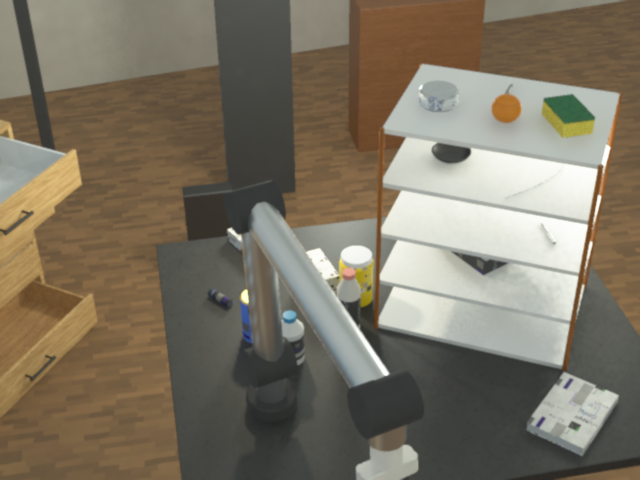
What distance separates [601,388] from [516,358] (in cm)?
20.5

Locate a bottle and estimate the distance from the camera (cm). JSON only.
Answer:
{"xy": [350, 294], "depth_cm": 231.7}

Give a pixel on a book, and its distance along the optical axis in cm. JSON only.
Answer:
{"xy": [572, 413], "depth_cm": 214.0}

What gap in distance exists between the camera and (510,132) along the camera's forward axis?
2.067 meters

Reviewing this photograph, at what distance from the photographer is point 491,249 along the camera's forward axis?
2.188 meters

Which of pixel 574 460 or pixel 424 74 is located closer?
pixel 574 460

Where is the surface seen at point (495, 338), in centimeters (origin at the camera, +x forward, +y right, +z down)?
(235.1, 40.9, 23.0)

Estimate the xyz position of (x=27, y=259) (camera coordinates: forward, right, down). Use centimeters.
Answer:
(347.2, -100.8, 6.7)

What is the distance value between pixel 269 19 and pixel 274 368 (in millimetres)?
2018

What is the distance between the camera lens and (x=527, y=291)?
7.480 ft

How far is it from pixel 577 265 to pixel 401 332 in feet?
1.517

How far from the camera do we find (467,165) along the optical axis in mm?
2216

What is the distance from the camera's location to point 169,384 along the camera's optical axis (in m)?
3.331

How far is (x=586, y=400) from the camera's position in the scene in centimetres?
217.1

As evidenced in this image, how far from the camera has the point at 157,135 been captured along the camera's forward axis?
4655mm

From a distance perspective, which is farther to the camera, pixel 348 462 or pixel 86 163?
pixel 86 163

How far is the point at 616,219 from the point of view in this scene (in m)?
4.073

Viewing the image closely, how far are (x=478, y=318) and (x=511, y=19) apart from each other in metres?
3.622

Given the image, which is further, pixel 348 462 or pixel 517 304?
pixel 517 304
